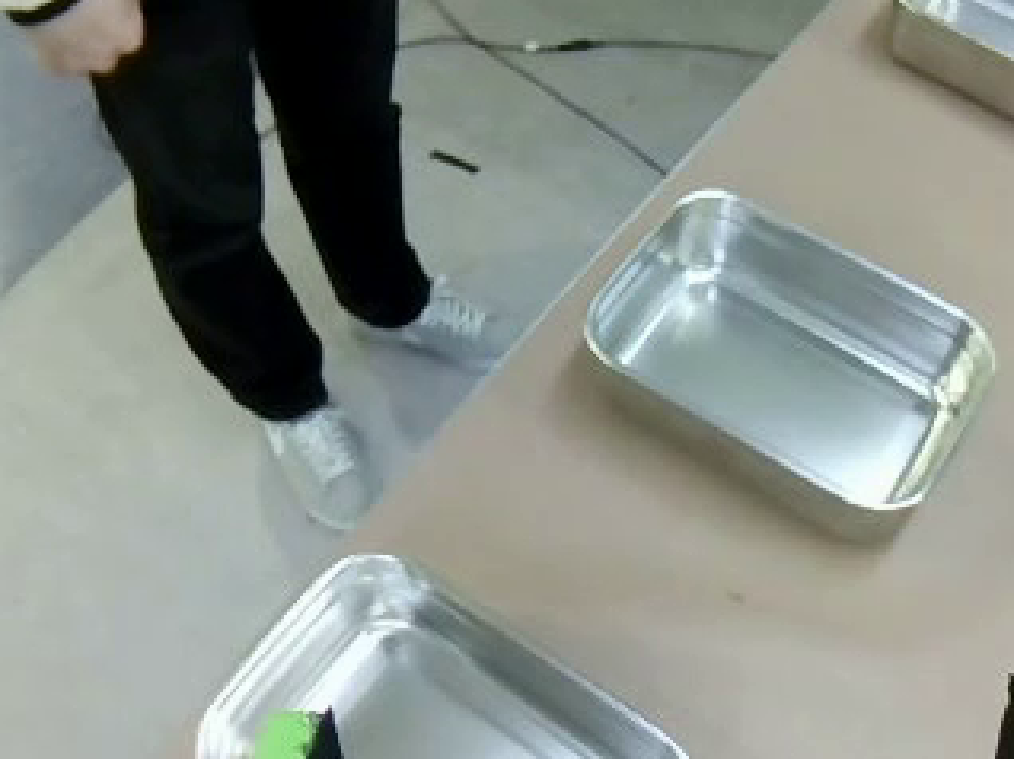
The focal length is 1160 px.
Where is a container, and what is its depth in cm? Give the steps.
Location: (795, 361)
Edge pixels: (629, 261), (949, 453)
Size in pixels = sqrt((949 - 629)^2 + (453 - 261)^2) = 373 px
True size ≈ 18.7 cm
Distance = focal length * true size / size in pixels = 1160 * 18.7 / 373 = 58.2 cm
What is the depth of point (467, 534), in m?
0.551
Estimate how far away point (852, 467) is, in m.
0.568
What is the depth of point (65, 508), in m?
1.571
